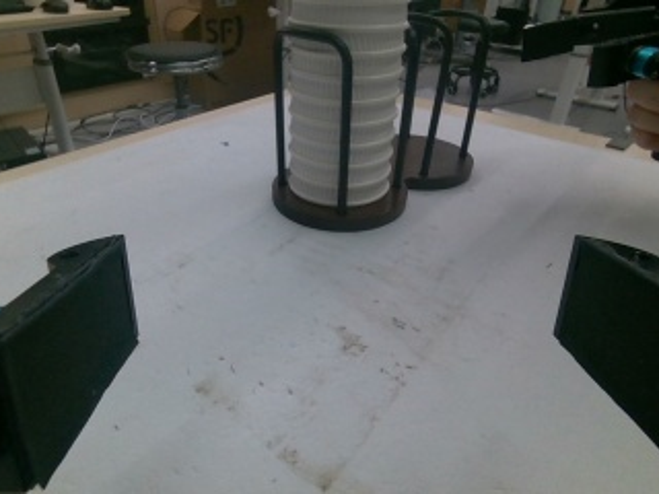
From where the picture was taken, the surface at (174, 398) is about 198 millimetres away.
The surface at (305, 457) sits 179 millimetres from the camera.
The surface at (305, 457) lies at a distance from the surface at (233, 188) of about 249 millimetres.
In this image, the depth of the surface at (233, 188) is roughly 375 millimetres.
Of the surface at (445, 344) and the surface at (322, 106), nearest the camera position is the surface at (445, 344).
